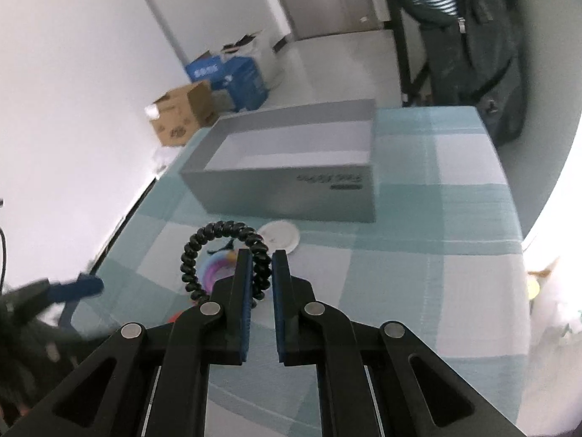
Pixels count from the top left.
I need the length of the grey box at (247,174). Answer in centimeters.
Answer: 19.2 cm
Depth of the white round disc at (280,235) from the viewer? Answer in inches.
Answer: 8.9 in
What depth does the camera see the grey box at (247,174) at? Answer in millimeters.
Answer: 211 mm
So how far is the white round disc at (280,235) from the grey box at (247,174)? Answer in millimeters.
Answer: 62 mm
